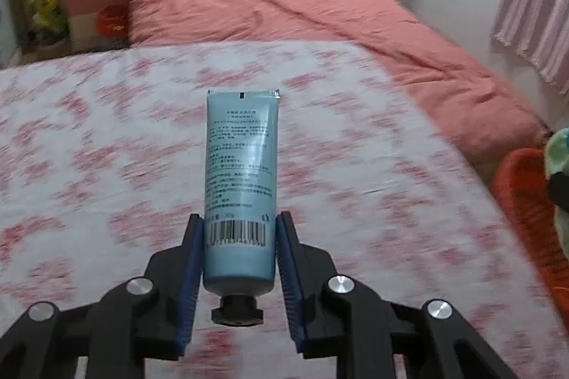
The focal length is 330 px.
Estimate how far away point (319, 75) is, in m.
0.400
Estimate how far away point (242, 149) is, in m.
0.127
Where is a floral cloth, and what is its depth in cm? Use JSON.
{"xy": [2, 203], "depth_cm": 22.1}
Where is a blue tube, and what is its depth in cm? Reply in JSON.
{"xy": [240, 181], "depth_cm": 11.9}
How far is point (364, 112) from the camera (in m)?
0.353
